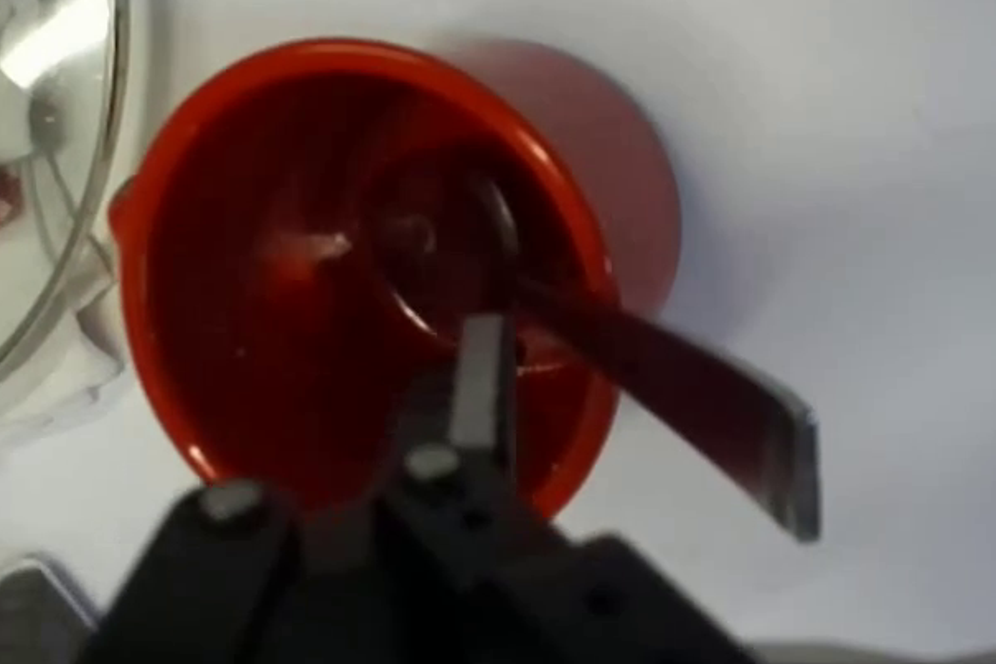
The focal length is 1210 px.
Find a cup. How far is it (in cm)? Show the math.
Pixel: (319, 152)
Endpoints: (139, 377), (612, 84)
Apparent span = sqrt((612 - 139)^2 + (377 - 84)^2) = 556 px
Physical span: about 10.6 cm
Depth = focal length * physical span / apparent span = 1210 * 10.6 / 556 = 23.1 cm
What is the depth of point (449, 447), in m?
0.12
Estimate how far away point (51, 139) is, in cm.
30.6
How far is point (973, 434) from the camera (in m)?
0.25
